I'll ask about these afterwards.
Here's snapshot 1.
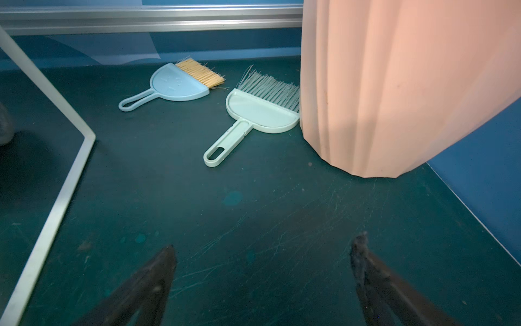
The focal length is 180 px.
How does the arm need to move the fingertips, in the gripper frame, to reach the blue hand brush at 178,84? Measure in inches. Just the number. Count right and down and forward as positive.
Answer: (-5.5, -2.0, 10.1)
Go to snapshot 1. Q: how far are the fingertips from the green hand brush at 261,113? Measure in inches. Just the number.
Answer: 7.9
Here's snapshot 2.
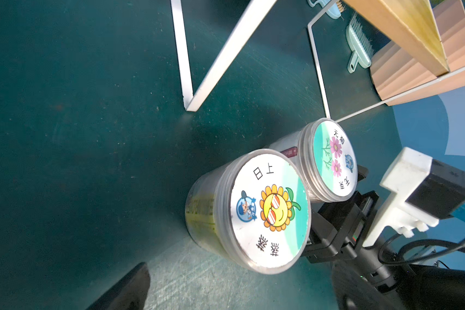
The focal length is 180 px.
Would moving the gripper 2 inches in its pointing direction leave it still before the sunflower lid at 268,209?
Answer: no
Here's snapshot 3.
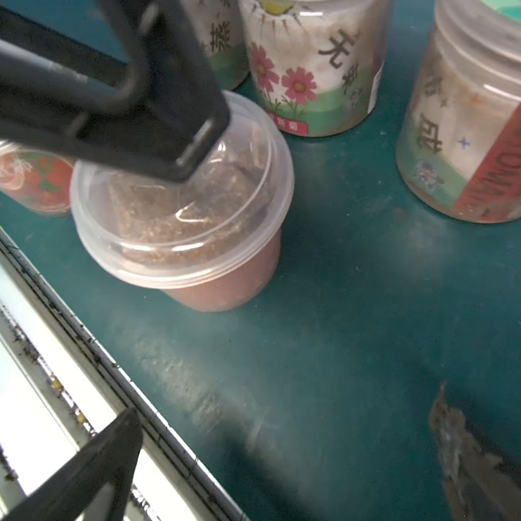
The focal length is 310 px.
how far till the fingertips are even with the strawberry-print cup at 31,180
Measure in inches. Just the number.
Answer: 3.8
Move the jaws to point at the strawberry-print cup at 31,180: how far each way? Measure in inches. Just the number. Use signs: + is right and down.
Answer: (-5.1, -1.9)
